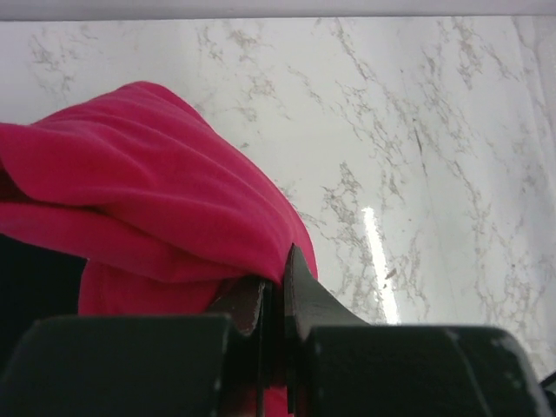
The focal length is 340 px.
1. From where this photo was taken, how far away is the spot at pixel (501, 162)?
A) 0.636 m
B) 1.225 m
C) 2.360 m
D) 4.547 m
A)
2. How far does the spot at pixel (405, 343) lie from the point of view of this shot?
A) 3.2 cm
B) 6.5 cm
A)
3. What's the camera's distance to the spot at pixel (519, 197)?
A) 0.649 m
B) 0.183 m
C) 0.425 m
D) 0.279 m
A)
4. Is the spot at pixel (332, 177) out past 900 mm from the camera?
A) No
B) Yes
A)
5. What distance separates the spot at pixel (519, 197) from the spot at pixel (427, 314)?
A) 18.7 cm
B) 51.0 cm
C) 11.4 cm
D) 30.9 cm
D)
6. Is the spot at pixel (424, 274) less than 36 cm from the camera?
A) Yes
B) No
B)
